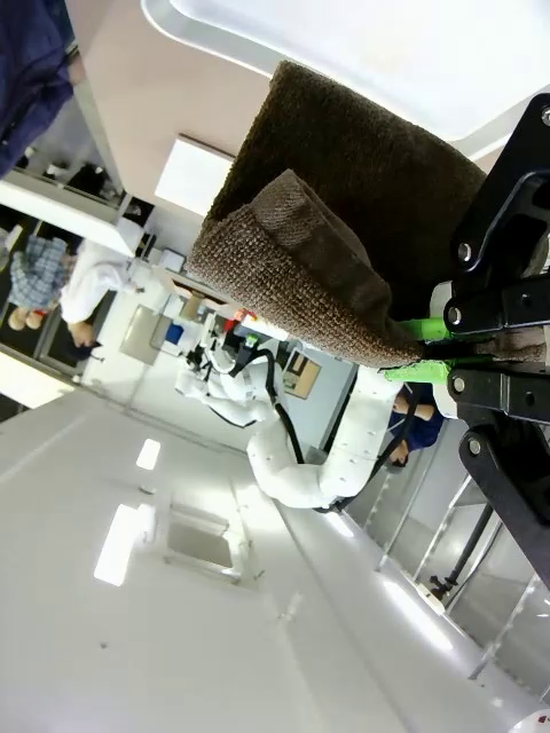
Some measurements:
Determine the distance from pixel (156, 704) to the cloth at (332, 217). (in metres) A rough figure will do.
around 2.0 m
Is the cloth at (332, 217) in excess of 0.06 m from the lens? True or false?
true
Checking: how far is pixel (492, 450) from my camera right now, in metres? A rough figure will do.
around 0.1 m
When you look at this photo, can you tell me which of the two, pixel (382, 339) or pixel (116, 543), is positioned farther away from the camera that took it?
pixel (116, 543)
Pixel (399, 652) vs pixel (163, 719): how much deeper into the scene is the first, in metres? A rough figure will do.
around 1.1 m
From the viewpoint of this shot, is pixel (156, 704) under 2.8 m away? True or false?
true
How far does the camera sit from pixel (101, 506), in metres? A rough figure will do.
around 2.9 m
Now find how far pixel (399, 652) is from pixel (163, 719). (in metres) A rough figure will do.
around 1.7 m
